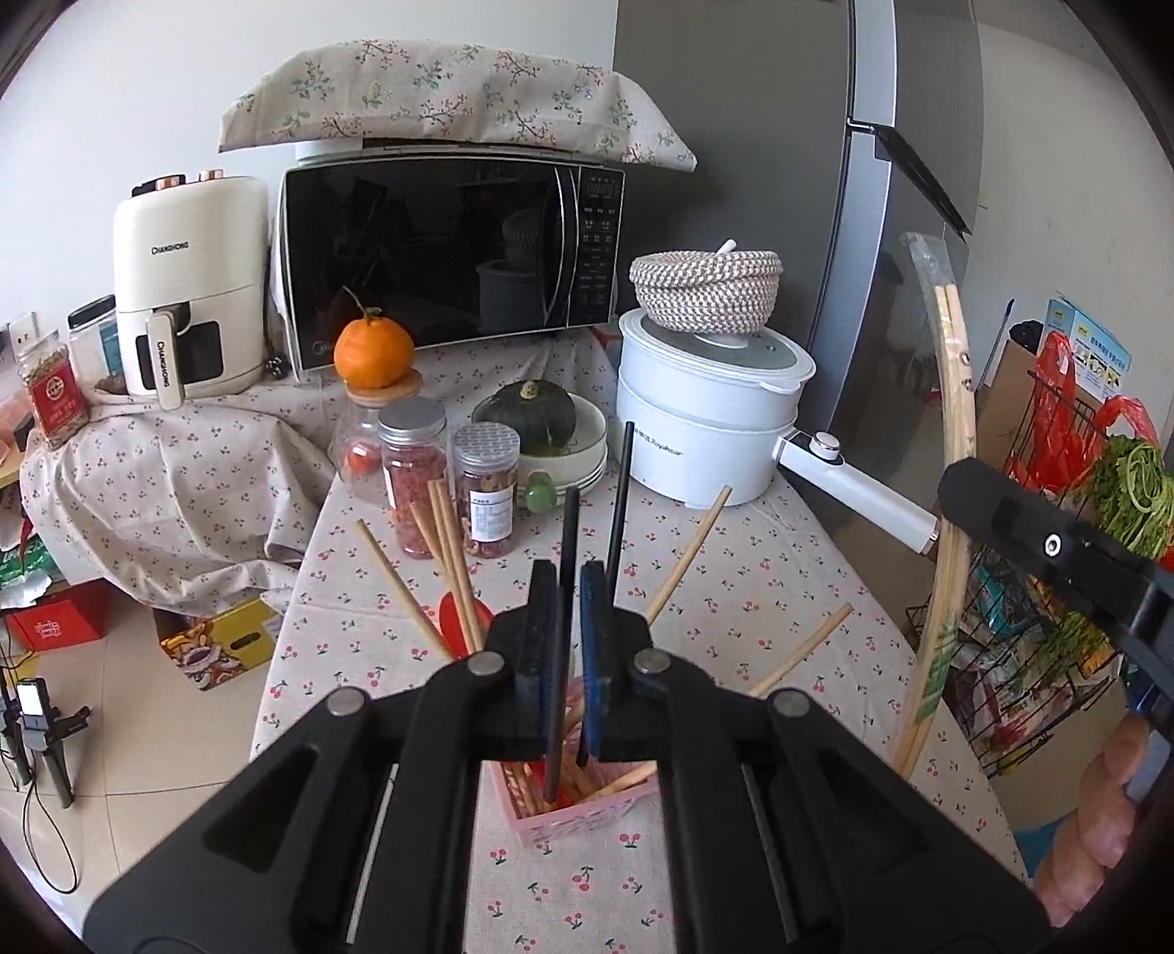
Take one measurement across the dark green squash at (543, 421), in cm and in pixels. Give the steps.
True size ≈ 9.5 cm
Edges: (497, 391), (570, 439)
Apparent size = sqrt((570 - 497)^2 + (439 - 391)^2) = 87 px
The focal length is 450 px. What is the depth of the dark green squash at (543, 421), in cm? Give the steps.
Distance = focal length * true size / apparent size = 450 * 9.5 / 87 = 49.1 cm
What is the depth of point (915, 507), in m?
0.37
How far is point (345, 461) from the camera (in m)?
0.46
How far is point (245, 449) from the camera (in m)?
0.45
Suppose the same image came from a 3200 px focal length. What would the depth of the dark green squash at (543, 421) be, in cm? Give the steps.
Distance = focal length * true size / apparent size = 3200 * 9.5 / 87 = 349.4 cm
